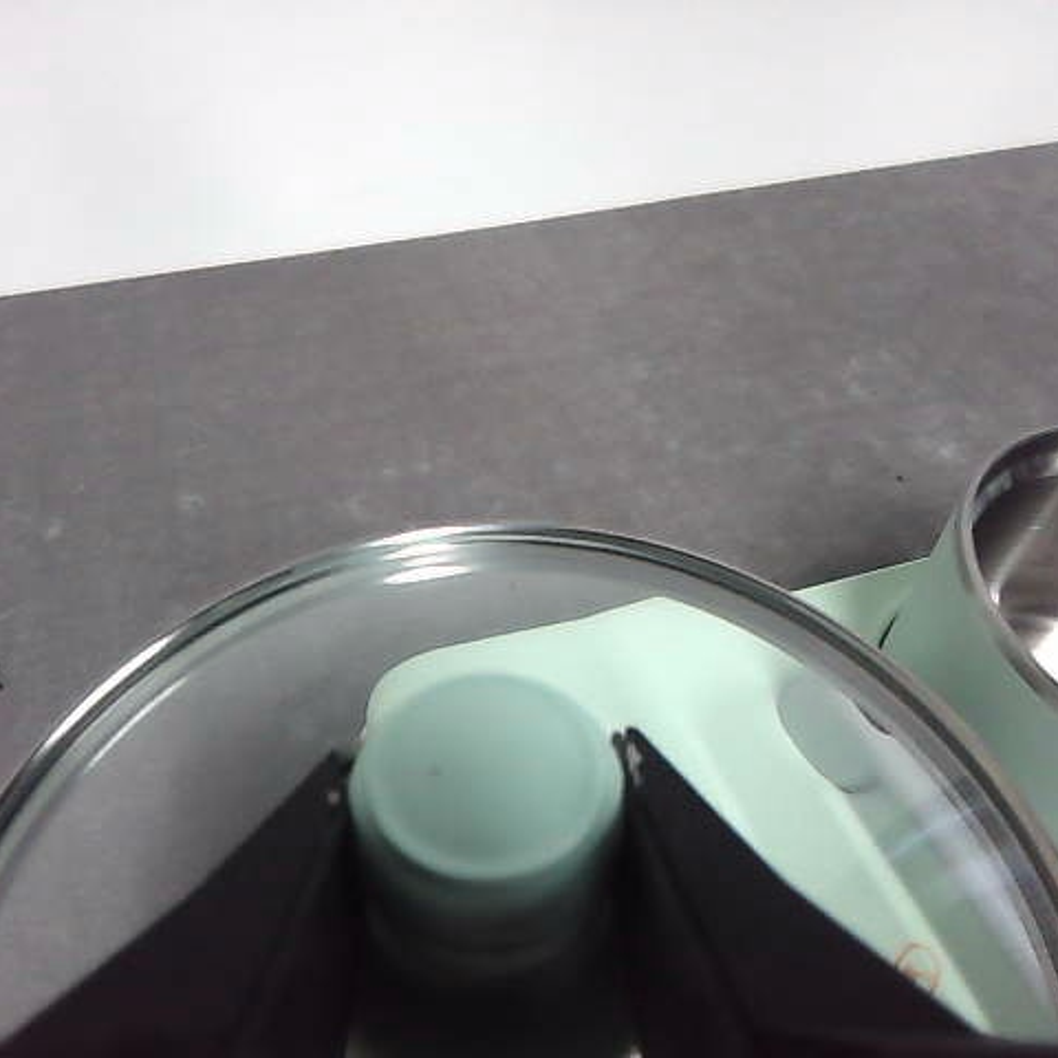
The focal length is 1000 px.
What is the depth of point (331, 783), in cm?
11.3
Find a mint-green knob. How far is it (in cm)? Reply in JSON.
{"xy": [488, 781], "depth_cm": 9.7}
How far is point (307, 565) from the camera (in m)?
0.174
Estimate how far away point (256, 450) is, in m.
0.528
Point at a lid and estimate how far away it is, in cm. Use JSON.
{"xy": [847, 772], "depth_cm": 27.1}
